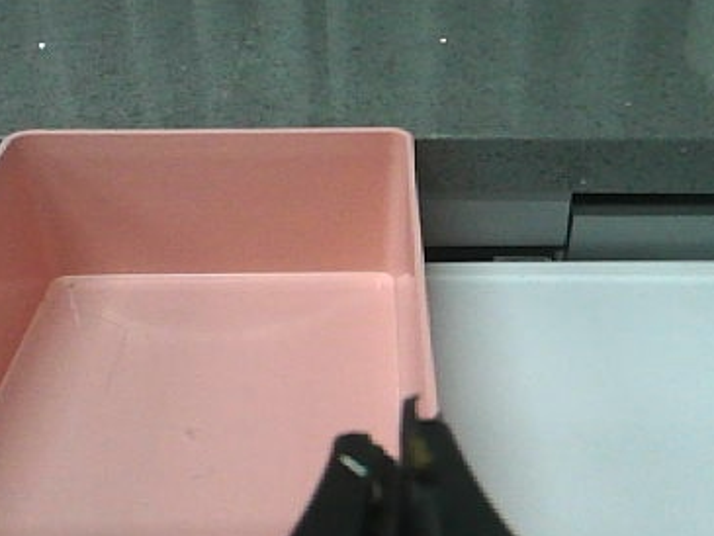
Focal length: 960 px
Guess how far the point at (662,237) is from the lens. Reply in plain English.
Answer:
In this image, the depth of the point at (662,237) is roughly 25.0 in.
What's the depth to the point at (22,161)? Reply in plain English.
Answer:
The distance from the camera to the point at (22,161) is 22.6 in.
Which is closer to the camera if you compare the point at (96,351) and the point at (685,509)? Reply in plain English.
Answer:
When the point at (96,351) and the point at (685,509) are compared by distance to the camera, the closer is the point at (685,509).
